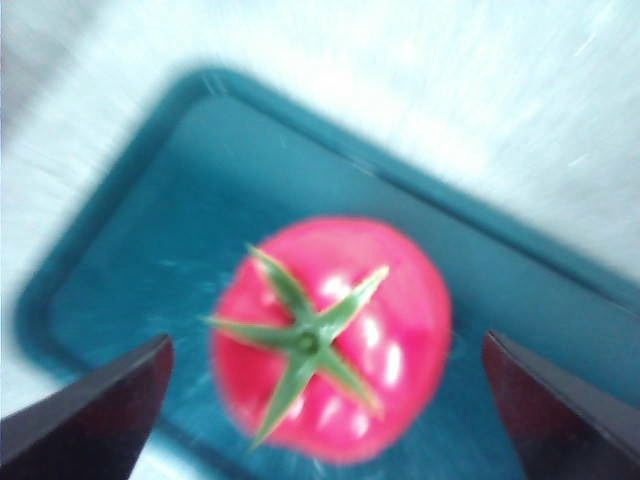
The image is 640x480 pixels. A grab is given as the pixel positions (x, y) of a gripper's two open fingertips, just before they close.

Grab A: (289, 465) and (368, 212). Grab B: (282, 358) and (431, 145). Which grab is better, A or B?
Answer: A

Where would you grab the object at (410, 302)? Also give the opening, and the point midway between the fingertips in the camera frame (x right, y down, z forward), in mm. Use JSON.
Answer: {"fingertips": [[265, 463], [393, 215]], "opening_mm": 90, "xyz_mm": [2, 31, 148]}

